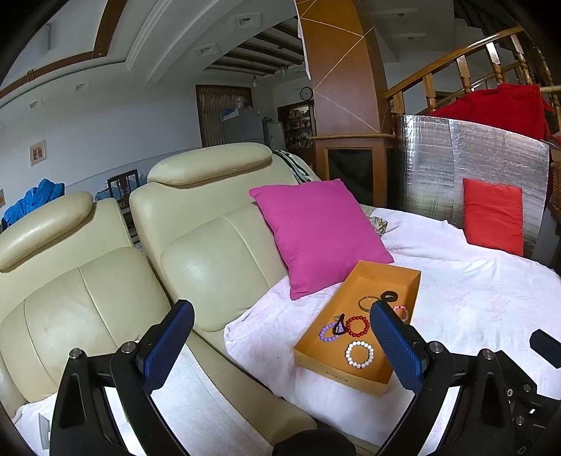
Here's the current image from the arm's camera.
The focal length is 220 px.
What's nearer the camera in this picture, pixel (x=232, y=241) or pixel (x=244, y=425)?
pixel (x=244, y=425)
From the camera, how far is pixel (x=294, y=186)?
695 millimetres
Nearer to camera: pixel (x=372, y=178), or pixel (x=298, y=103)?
pixel (x=372, y=178)
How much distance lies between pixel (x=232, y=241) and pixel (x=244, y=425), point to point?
480 millimetres
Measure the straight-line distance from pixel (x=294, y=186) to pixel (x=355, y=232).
251 millimetres
